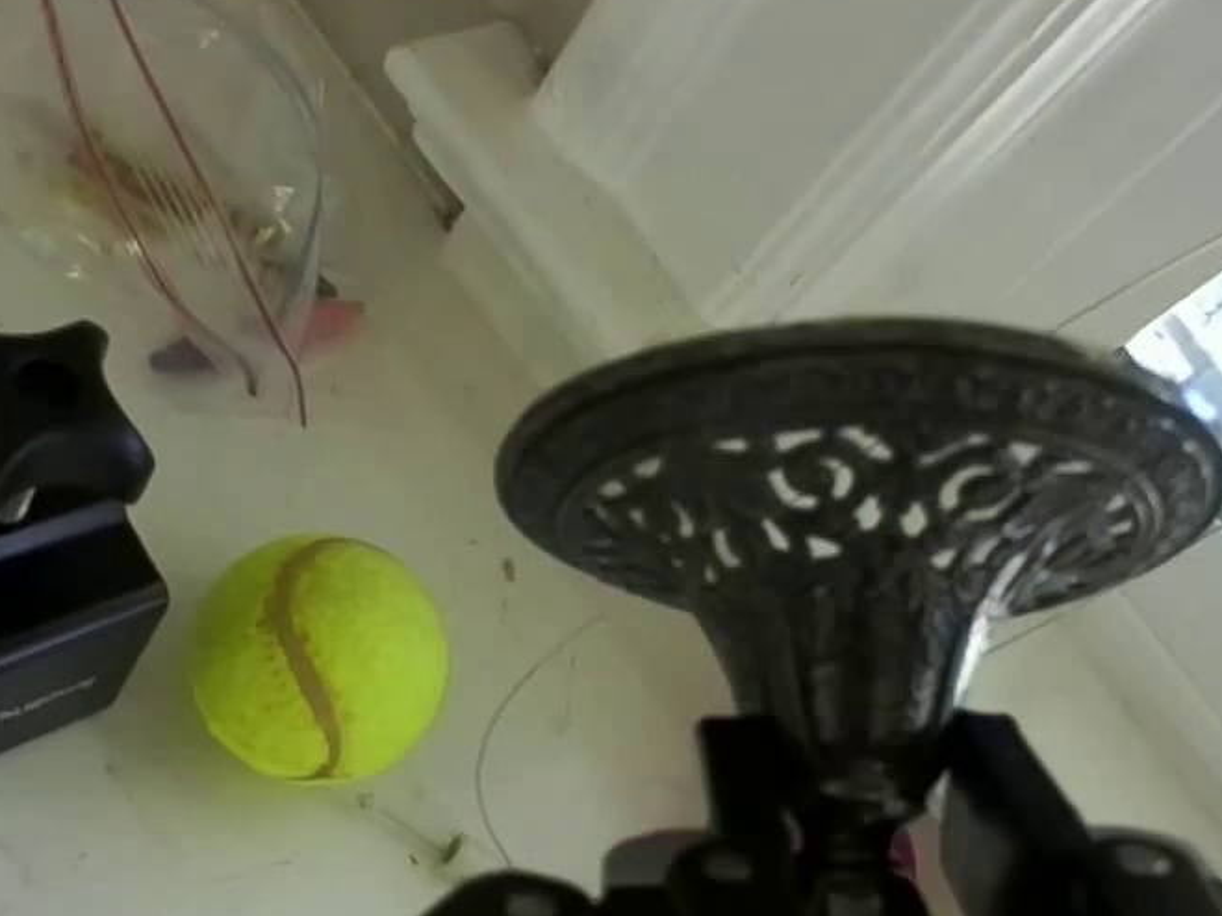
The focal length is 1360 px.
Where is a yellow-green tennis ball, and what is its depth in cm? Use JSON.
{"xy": [318, 659], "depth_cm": 32.3}
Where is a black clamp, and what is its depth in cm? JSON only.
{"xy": [2, 555], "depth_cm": 27.8}
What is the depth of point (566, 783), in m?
0.408
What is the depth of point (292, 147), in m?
0.425
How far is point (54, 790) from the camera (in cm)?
33.3
